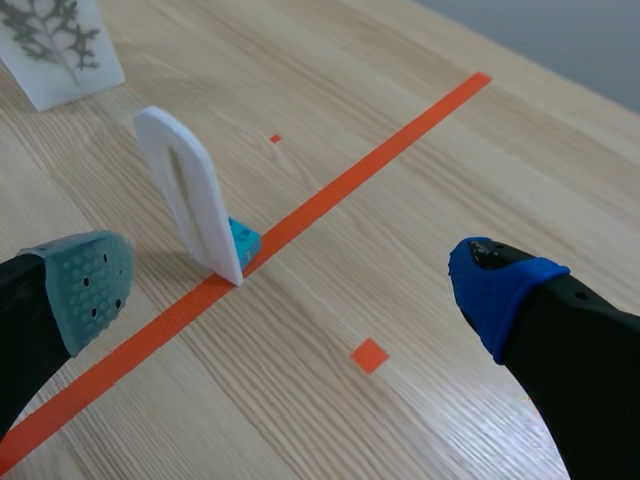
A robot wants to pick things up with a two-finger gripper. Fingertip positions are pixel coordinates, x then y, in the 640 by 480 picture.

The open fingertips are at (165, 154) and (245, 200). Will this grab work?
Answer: No

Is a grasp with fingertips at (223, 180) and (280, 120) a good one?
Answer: No

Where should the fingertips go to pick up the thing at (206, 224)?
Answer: [[131, 134], [228, 197]]

